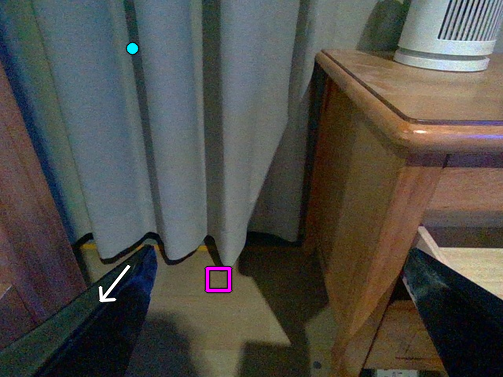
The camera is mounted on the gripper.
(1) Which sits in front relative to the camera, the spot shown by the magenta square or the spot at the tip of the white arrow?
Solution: spot at the tip of the white arrow
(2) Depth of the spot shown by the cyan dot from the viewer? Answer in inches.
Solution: 21.9
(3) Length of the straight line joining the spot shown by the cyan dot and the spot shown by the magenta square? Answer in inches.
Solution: 21.3
